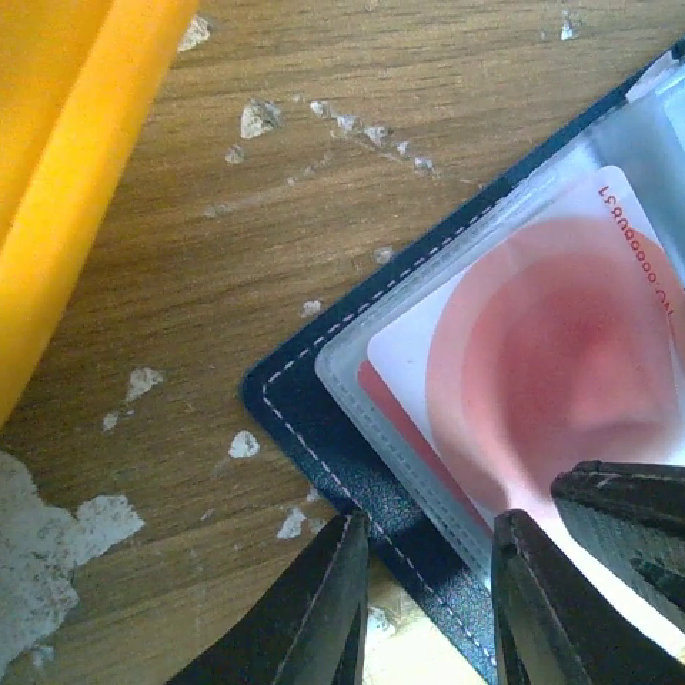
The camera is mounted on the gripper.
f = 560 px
**Question:** How does the arm need to move the fingertips, in the gripper frame, to reach the orange bin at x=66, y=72? Roughly is fine. Reply in plain English.
**Answer:** Relative to the gripper's fingertips, the orange bin is positioned 1 inch to the left, 3 inches up and 1 inch back.

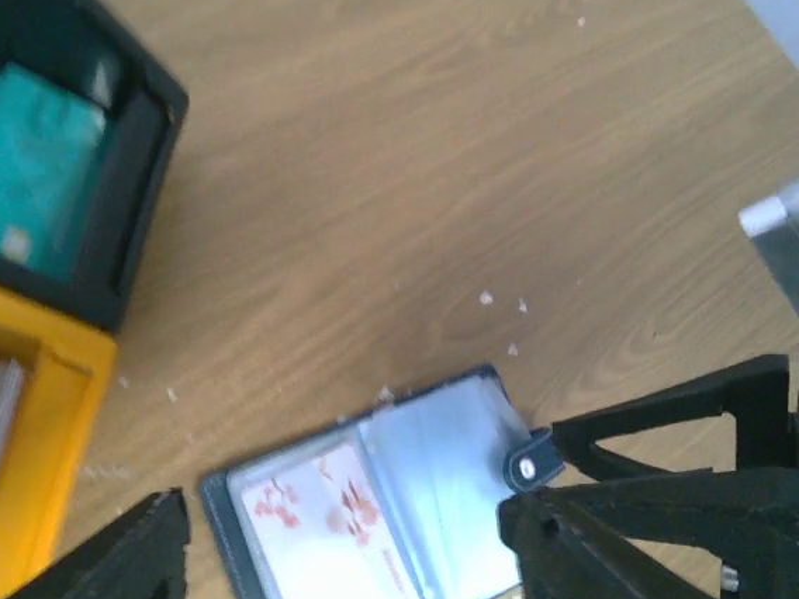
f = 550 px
**Question:** How does the arm need to move the fingertips, in the gripper frame, to reach the card at x=346, y=594? Roughly is fine. Reply in plain English.
**Answer:** Relative to the gripper's fingertips, the card at x=346, y=594 is positioned 0 inches to the left, 5 inches down and 4 inches forward.

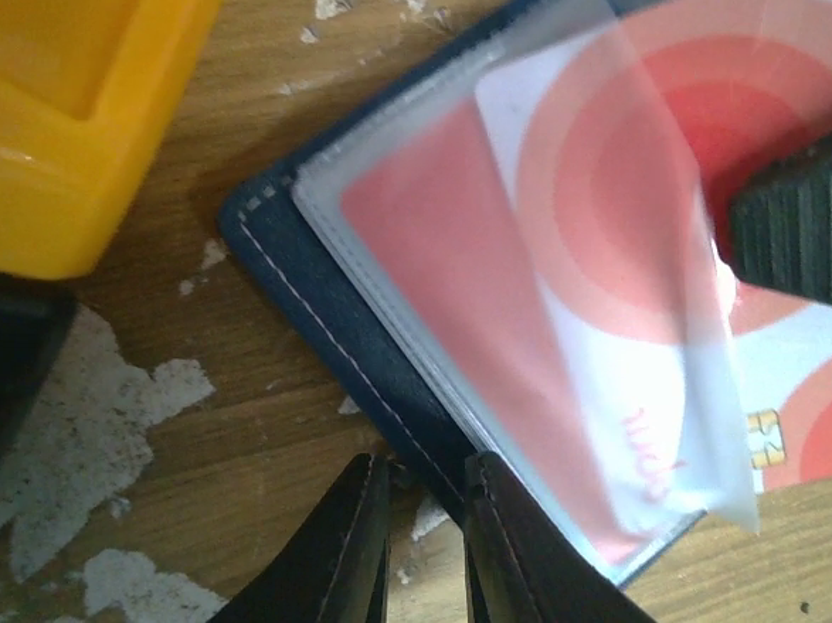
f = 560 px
**Question:** How does the arm need to move the fingertips, in the gripper frame, to reach the orange bin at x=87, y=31? Roughly is fine. Reply in plain English.
**Answer:** Relative to the gripper's fingertips, the orange bin is positioned 1 inch to the left, 3 inches up and 1 inch back.

